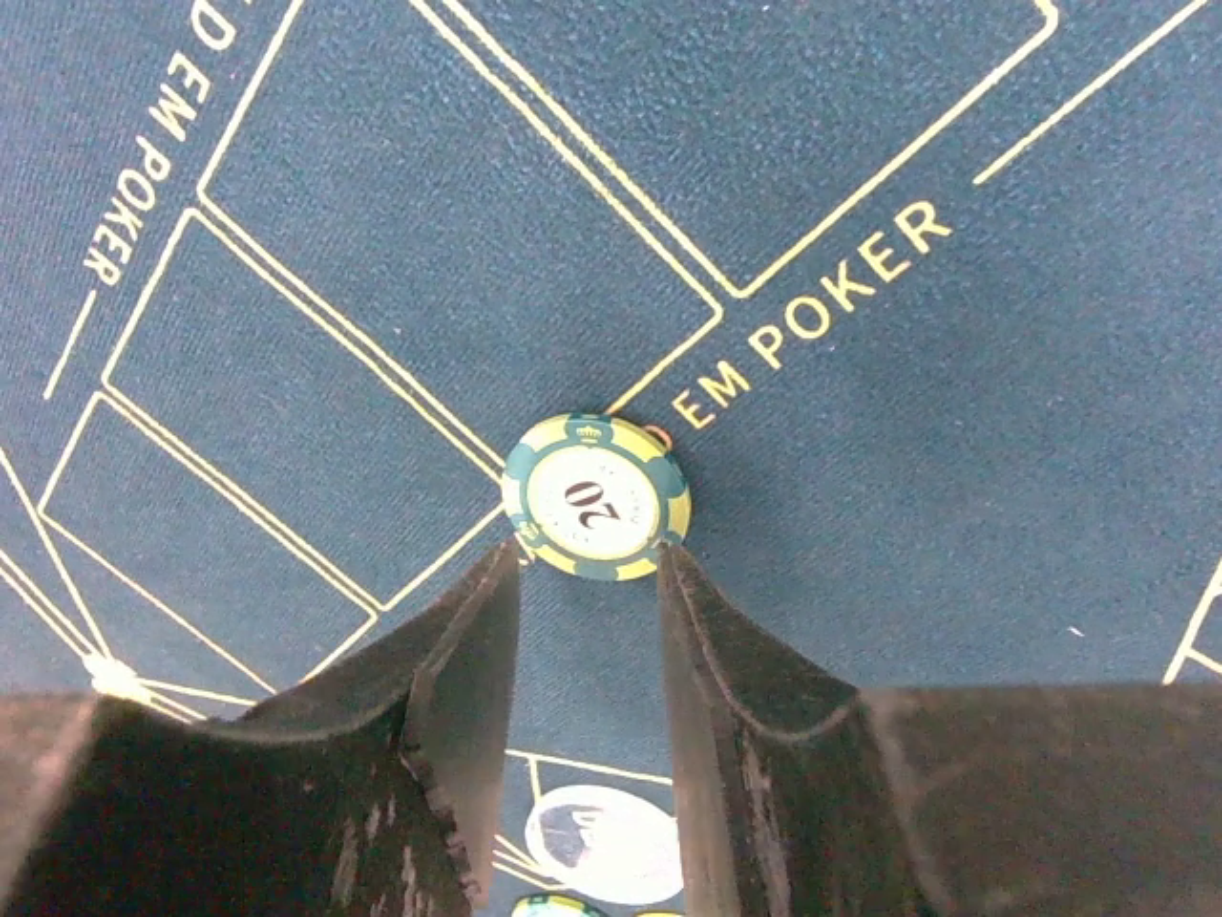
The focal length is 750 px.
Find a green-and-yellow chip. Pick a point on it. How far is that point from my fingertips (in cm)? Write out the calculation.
Where the fingertips would meet: at (587, 562), depth ≈ 14.9 cm
Green-and-yellow chip: at (596, 495), depth ≈ 15.4 cm
Ahead = object depth - fingertip depth = 15.4 - 14.9 = 0.5 cm
Right of the fingertips ≈ 0.2 cm
Down from the fingertips ≈ -1.3 cm
Straight-line distance = √(ahead² + right² + down²) = √(0.5² + 0.2² + (-1.3)²) = 1.4 cm
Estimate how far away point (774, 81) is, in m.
0.114
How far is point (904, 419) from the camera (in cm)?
13.7
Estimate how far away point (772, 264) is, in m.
0.129
